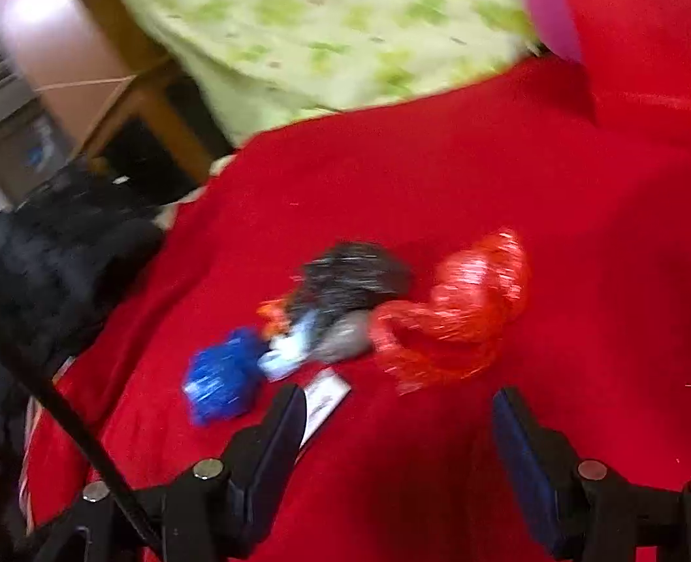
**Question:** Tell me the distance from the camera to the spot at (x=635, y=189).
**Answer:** 24.2 cm

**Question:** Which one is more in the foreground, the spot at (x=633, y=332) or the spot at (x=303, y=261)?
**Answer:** The spot at (x=633, y=332)

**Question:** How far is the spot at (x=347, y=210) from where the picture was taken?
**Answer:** 49.8 cm

